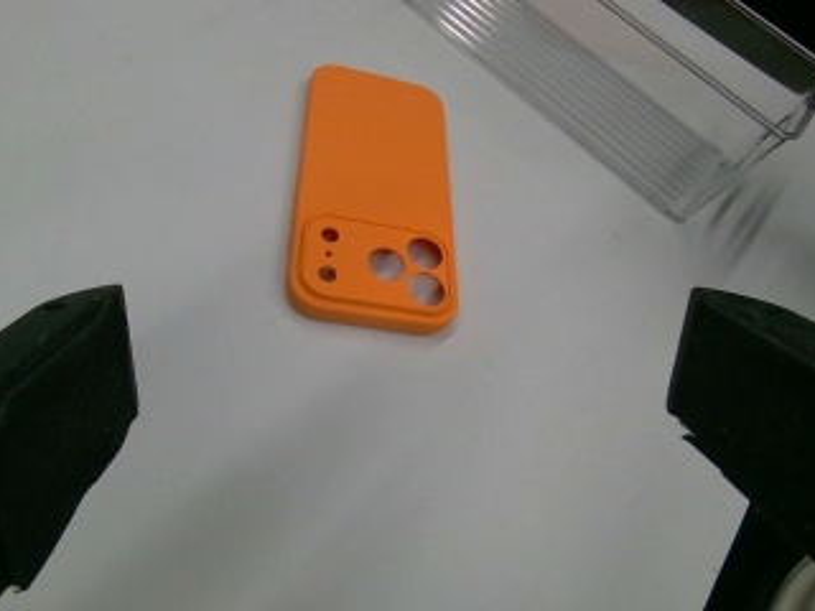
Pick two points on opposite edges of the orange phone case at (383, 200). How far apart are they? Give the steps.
Physical span: about 7.3 cm
Edges: (299, 193), (449, 206)
Apparent span = sqrt((449 - 299)^2 + (206 - 193)^2) = 151 px
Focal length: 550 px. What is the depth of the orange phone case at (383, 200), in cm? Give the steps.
Depth = focal length * physical span / apparent span = 550 * 7.3 / 151 = 26.6 cm
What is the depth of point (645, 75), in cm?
40.2
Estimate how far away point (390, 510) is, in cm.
20.3
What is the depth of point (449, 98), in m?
0.331
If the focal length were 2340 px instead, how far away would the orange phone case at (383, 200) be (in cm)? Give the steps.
Depth = focal length * physical span / apparent span = 2340 * 7.3 / 151 = 113.1 cm
